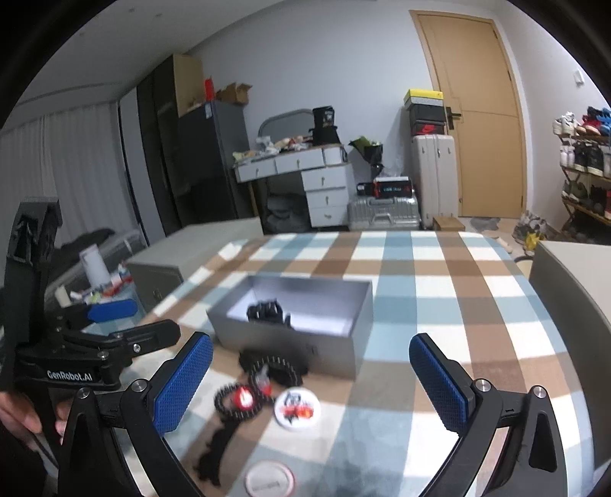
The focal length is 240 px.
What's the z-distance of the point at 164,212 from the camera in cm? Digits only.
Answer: 244
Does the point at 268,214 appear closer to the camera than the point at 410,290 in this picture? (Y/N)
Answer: N
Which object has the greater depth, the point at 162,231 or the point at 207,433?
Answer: point at 162,231
